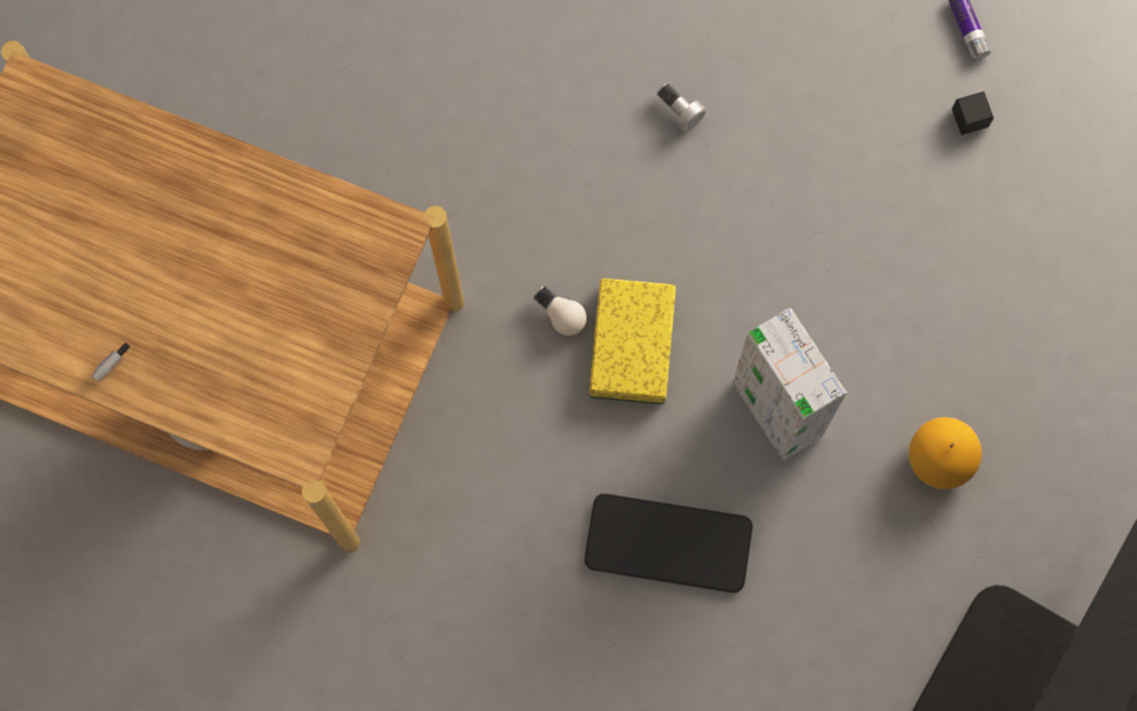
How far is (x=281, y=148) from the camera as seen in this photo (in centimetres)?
196.4

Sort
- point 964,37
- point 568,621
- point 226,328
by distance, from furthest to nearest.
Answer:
1. point 964,37
2. point 568,621
3. point 226,328

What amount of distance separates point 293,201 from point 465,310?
0.290 m

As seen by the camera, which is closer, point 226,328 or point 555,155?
point 226,328

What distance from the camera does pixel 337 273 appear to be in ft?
5.454

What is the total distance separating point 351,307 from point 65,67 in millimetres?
508

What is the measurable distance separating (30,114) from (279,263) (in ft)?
0.795

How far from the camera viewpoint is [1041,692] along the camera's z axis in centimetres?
182.8

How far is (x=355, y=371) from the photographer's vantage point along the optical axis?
1643 mm

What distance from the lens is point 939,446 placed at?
1833 millimetres

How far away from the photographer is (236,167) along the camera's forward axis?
1.684 meters

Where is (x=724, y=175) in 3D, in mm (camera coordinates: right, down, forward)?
(146, -169, 1955)

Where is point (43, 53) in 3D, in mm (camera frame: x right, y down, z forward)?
(-501, -287, 1988)

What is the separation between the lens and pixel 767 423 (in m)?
1.863

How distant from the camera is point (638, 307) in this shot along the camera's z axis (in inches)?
74.65

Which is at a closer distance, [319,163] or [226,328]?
[226,328]

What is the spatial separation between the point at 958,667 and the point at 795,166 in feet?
1.590
